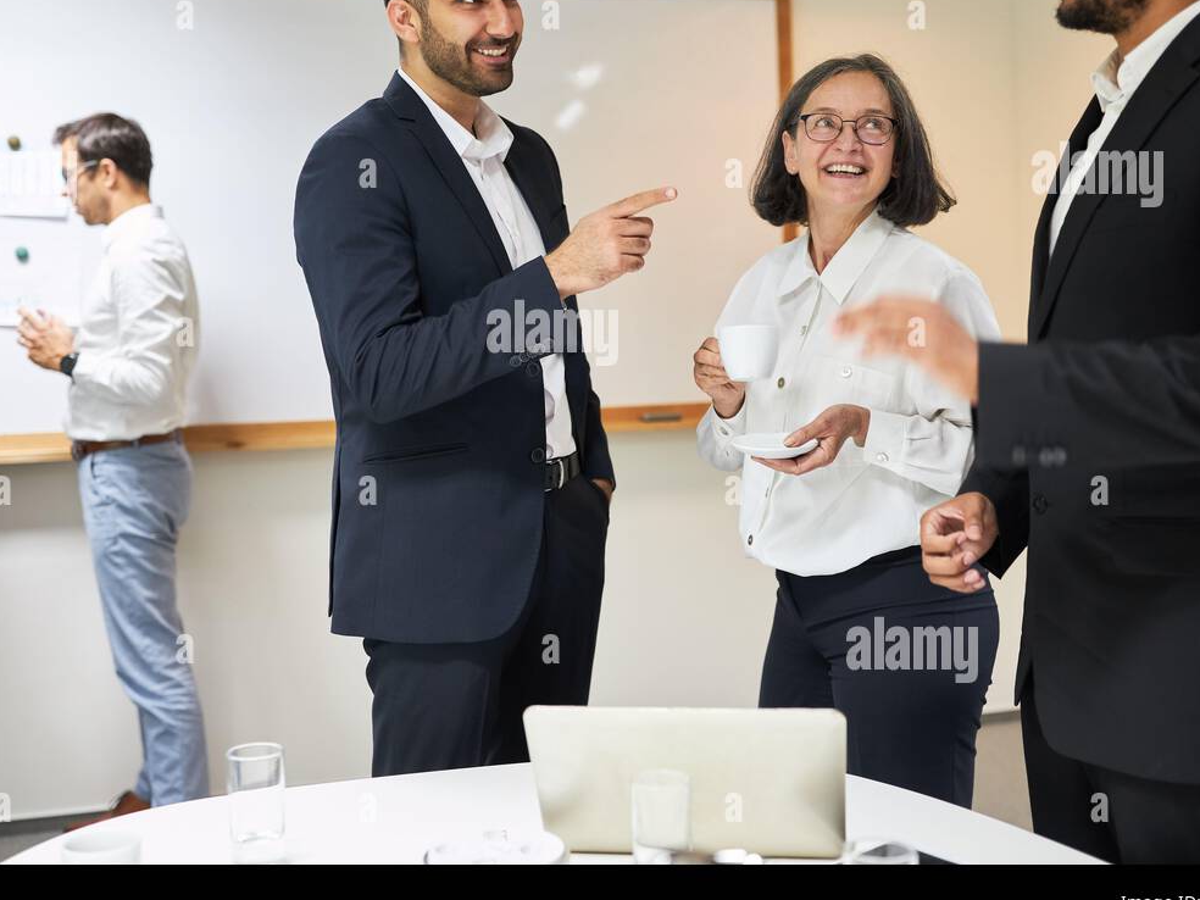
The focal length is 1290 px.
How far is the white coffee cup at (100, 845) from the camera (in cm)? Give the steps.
Edge pixels: (61, 844), (141, 845)
Actual size ≈ 7.2 cm
Size in the image = √((141 - 61)² + (845 - 844)²) = 80 px
Distance = focal length × actual size / size in the image = 1290 × 7.2 / 80 = 116.1 cm
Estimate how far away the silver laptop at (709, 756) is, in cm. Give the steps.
Edge pixels: (535, 782), (847, 782)
Actual size ≈ 27.3 cm
Size in the image = 847 - 535 = 312 px
Distance = focal length × actual size / size in the image = 1290 × 27.3 / 312 = 112.9 cm
